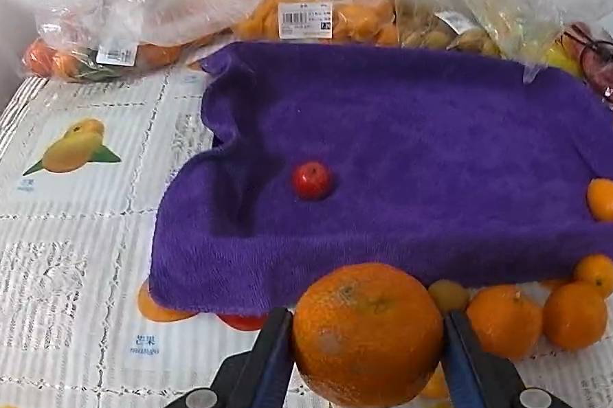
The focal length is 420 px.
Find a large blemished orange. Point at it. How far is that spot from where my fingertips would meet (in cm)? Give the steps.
Where the fingertips would meet: at (365, 323), depth: about 13.1 cm
Large blemished orange: at (367, 334), depth: about 10.1 cm
Ahead = object depth - fingertip depth = 10.1 - 13.1 = -3.0 cm
Right of the fingertips: about 0.0 cm
Down from the fingertips: about -0.5 cm
Straight-line distance = sqrt(ahead^2 + right^2 + down^2) = sqrt((-3.0)^2 + 0.0^2 + (-0.5)^2) = 3.0 cm
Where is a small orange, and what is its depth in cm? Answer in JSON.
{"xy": [609, 199], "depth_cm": 28.2}
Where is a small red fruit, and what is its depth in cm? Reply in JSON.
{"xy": [312, 180], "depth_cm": 26.0}
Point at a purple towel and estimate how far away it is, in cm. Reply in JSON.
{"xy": [415, 163], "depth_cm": 30.7}
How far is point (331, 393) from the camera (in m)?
0.105
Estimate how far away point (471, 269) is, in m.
0.238
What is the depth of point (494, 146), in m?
0.336
